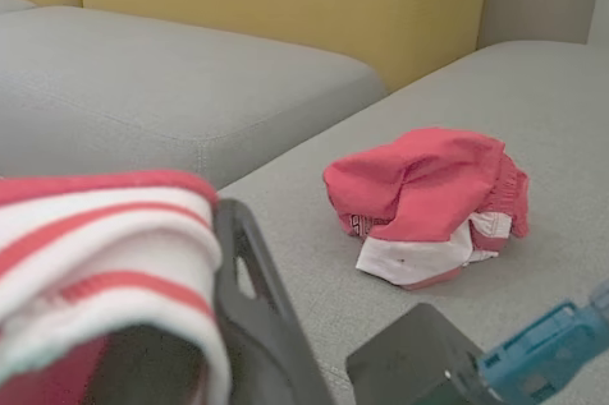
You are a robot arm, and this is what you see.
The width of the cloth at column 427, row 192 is 14.8cm.
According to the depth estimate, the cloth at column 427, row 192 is 50.9cm from the camera.
